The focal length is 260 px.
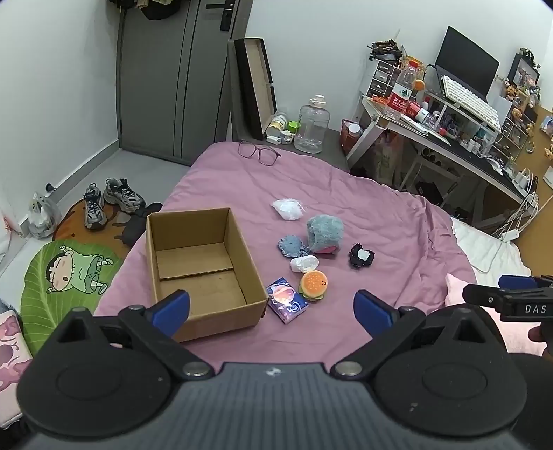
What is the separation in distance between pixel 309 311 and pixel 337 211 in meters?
0.326

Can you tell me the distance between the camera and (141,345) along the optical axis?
0.068 m

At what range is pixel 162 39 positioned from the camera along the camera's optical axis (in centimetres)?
106.6

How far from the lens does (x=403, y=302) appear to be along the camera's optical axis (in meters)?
0.486

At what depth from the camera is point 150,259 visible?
0.361m

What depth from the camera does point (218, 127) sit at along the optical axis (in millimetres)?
1388

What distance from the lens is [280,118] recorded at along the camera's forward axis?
1097 millimetres

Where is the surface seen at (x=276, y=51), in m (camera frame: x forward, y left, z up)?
(1.077, -0.004, 0.850)

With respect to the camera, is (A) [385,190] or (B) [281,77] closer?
(A) [385,190]

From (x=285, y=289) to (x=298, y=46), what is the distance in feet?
3.729

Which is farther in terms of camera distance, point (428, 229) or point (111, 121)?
point (111, 121)

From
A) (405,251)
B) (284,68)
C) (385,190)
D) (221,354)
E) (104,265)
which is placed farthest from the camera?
(284,68)

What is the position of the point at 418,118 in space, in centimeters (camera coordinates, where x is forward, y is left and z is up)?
(91.4, -59.6, 45.0)

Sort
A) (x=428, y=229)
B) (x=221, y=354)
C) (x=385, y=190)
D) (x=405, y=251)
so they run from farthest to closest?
(x=385, y=190), (x=428, y=229), (x=405, y=251), (x=221, y=354)

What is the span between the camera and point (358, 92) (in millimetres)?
1132

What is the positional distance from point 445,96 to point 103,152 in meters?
1.909

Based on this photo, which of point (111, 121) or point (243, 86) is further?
point (111, 121)

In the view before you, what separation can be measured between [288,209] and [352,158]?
56.0 centimetres

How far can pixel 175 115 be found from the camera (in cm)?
137.1

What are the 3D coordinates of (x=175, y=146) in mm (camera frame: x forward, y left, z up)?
(1508, 637, 496)

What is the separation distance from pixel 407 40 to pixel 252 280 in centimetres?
125.2

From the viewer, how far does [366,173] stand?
135.3 cm

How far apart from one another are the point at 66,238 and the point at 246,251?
3.483ft
